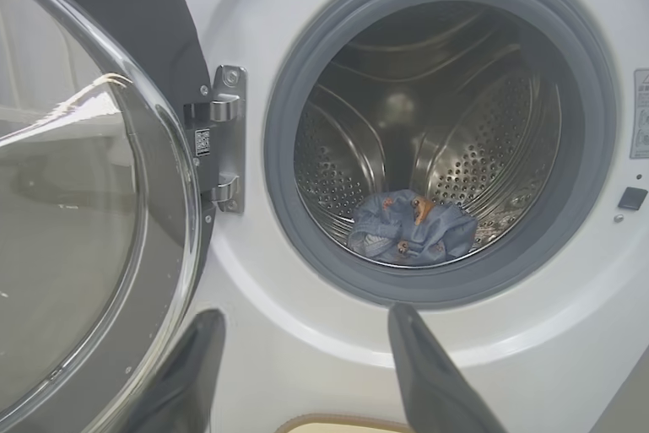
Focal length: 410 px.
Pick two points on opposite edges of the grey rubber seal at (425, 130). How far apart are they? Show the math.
True size: about 31.0 cm
Edge pixels: (266, 130), (614, 130)
Apparent size = 614 - 266 = 348 px
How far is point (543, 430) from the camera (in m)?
0.510
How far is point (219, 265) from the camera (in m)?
0.429
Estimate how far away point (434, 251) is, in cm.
51.0
